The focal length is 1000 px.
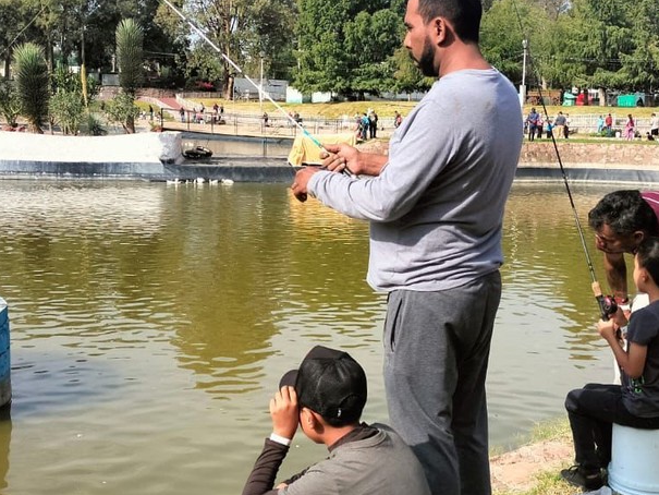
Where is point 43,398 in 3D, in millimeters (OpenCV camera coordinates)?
(-2033, 1071, 7063)

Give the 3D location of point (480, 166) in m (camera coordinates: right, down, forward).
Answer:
(0.47, -0.25, 3.09)

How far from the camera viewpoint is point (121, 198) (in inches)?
889

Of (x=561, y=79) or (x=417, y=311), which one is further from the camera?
(x=561, y=79)

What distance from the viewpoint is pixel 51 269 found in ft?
40.7

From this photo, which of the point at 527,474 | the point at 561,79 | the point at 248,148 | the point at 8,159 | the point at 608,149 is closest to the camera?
the point at 527,474

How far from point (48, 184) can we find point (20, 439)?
815 inches

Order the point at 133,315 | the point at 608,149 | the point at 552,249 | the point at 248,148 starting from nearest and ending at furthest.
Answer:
the point at 133,315 → the point at 552,249 → the point at 608,149 → the point at 248,148

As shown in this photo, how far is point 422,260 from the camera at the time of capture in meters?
3.12

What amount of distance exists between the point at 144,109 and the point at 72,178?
2035cm

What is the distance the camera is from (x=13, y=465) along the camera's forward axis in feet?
19.0

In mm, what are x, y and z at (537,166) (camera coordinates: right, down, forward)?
(6744, -2630, 32391)

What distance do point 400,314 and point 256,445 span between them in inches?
132

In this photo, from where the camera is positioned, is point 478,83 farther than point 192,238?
No

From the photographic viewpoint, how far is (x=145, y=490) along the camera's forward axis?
17.9 feet

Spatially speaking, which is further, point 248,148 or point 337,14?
point 337,14

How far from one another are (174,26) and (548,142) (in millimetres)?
38972

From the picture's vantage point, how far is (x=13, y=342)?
28.4ft

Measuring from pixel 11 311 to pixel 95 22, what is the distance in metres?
66.9

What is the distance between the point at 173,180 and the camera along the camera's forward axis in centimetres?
2816

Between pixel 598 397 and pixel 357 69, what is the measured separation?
61.7 m

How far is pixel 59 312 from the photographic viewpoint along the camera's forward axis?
9968 millimetres

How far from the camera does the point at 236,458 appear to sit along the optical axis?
6.01 m
